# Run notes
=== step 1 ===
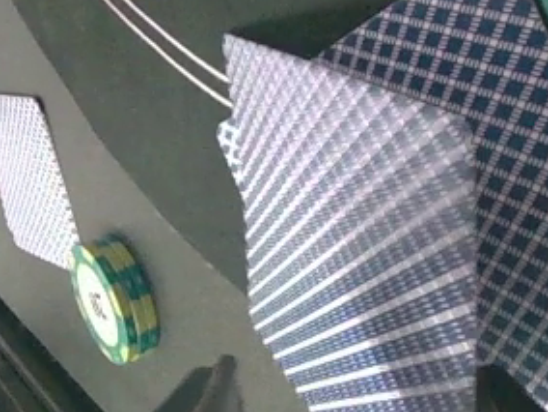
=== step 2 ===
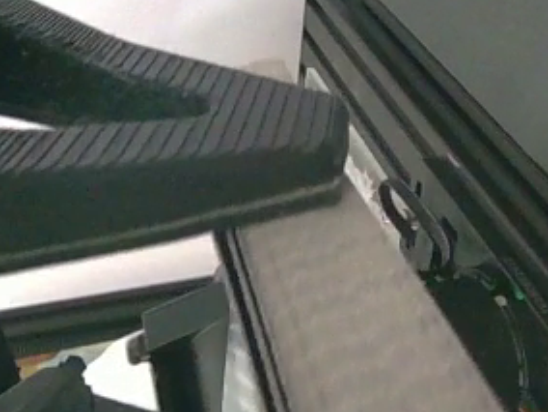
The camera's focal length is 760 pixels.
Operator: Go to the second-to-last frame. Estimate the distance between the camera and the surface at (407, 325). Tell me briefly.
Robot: 10.1 cm from the camera.
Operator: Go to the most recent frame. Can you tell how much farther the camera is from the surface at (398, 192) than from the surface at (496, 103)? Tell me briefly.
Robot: Around 8.3 cm, I think.
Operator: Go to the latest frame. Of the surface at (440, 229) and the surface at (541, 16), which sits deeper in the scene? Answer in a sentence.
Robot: That would be the surface at (440, 229).
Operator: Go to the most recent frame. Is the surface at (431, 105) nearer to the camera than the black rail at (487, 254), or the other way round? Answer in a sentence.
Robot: That's the black rail at (487, 254).
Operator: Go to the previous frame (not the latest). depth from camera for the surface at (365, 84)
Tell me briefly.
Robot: 10.6 cm from the camera.
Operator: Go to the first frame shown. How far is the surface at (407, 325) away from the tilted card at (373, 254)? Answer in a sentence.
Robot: The distance is about 1.1 cm.
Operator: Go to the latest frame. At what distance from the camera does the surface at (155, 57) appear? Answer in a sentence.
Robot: I'd say 9.2 cm.
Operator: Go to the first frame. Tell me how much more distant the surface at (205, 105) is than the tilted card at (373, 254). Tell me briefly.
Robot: 5.5 cm.
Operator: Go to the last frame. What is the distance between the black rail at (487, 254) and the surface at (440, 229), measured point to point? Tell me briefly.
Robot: Around 4.5 cm.
